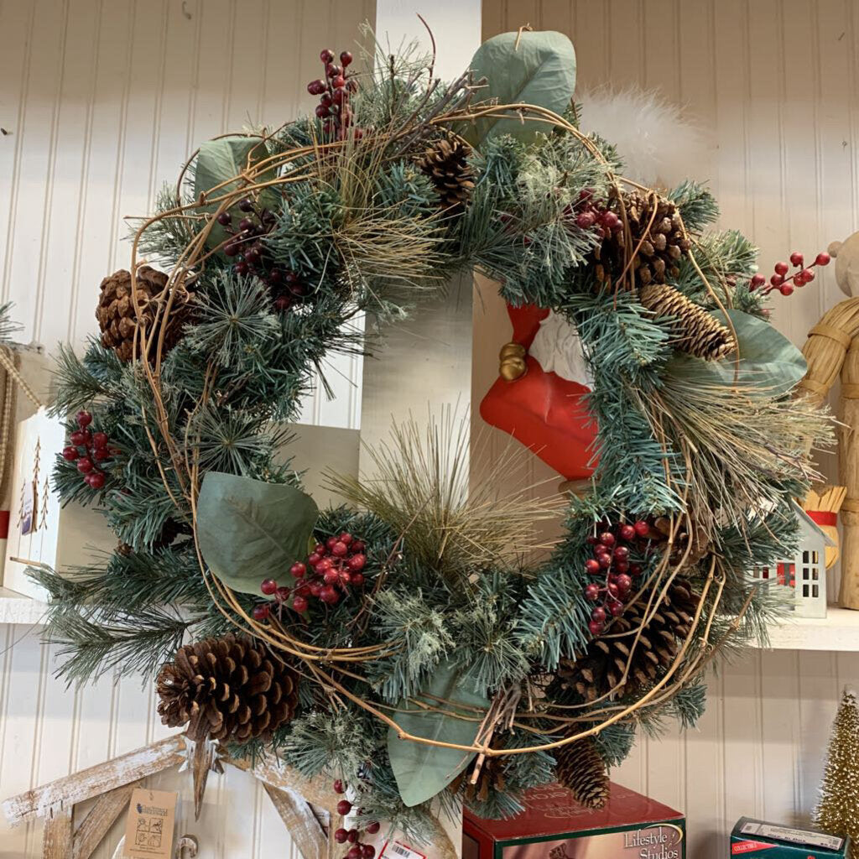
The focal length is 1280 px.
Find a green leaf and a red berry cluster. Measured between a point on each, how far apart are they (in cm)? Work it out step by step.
Green leaf: at (444, 727), depth: about 96.1 cm
Red berry cluster: at (611, 570), depth: about 95.5 cm
Difference across the image: about 17.3 cm
Depth difference = 96.1 - 95.5 = 0.6 cm
Distance = sqrt(difference across the image^2 + depth difference^2) = sqrt(17.3^2 + 0.6^2) = 17.3 cm
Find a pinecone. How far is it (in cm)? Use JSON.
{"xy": [226, 690], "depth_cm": 93.6}
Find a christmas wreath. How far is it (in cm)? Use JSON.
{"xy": [418, 543], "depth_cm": 100.4}
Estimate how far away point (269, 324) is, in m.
0.971
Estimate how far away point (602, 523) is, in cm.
98.2
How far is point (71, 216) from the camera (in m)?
1.452
